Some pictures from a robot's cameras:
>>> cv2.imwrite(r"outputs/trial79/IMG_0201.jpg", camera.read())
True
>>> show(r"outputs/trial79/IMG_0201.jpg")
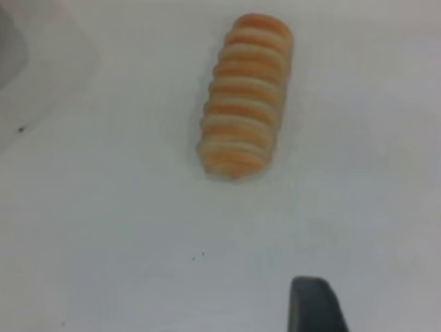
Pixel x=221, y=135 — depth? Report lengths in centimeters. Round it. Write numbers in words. Forty-five centimetres
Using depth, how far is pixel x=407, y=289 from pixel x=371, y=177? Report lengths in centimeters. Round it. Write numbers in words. Nine centimetres
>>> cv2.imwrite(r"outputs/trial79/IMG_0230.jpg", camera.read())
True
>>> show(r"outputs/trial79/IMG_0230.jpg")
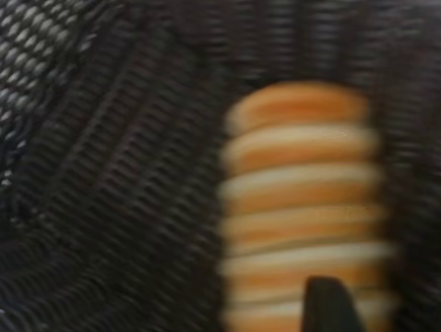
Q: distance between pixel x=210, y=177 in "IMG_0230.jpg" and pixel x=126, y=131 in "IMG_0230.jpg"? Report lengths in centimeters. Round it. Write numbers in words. Six centimetres
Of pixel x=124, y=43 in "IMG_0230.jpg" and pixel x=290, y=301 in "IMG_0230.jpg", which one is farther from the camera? Pixel x=124, y=43 in "IMG_0230.jpg"
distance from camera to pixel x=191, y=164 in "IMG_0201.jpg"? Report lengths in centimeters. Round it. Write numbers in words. Forty-eight centimetres
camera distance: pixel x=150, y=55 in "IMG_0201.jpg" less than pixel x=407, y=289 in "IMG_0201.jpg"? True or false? False
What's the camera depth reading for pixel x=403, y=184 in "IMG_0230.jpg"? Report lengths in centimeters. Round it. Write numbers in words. Twenty-seven centimetres
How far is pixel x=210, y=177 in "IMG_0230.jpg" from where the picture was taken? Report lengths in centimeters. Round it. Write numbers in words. Twenty-nine centimetres
